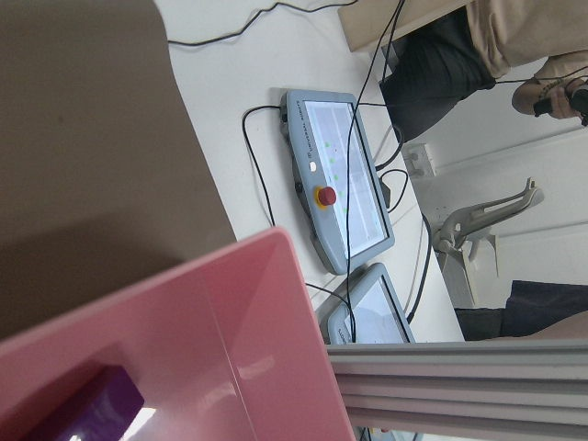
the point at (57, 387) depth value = 26.4 cm.
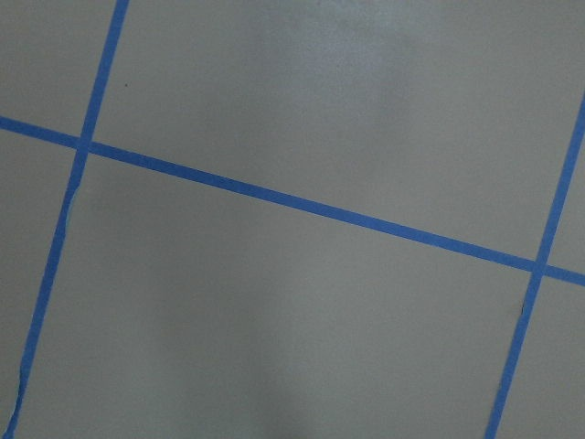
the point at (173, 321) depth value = 35.8 cm.
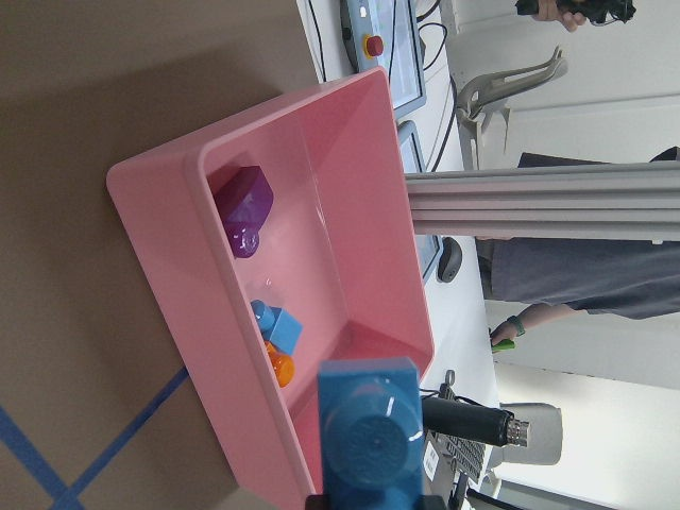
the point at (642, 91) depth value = 200.3 cm.
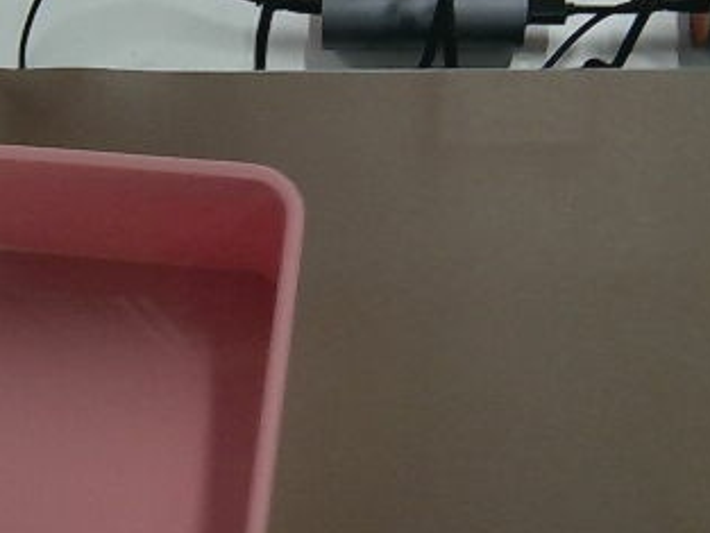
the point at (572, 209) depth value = 38.9 cm.
